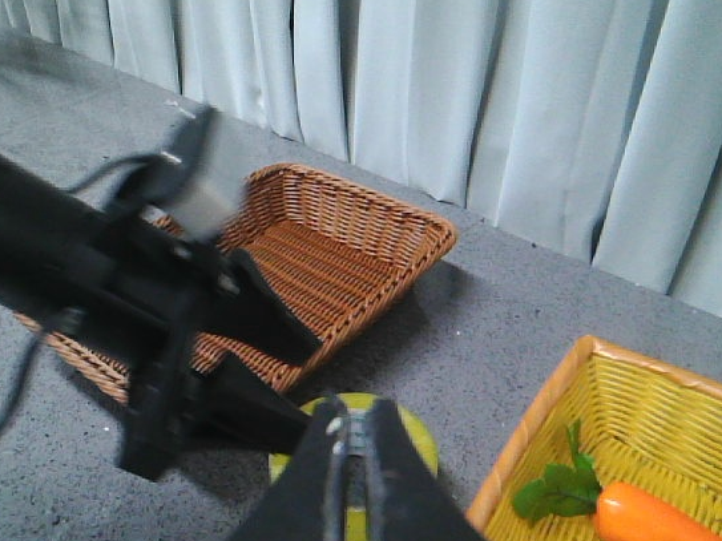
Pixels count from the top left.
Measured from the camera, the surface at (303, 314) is 58.3 centimetres away.
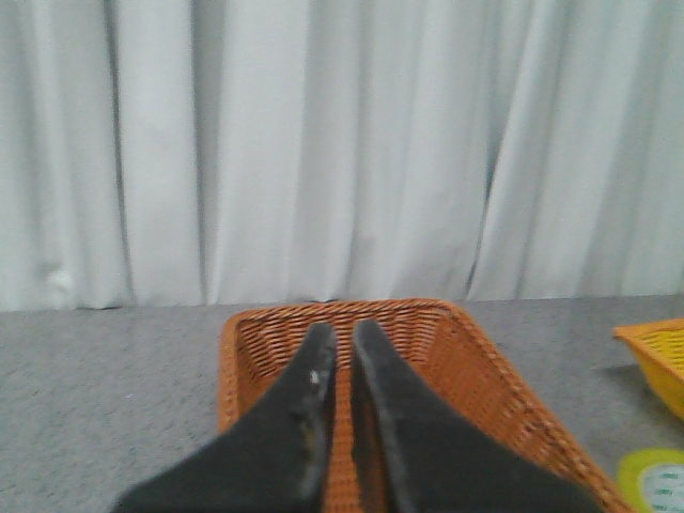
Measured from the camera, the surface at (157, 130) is 54.9 centimetres away.
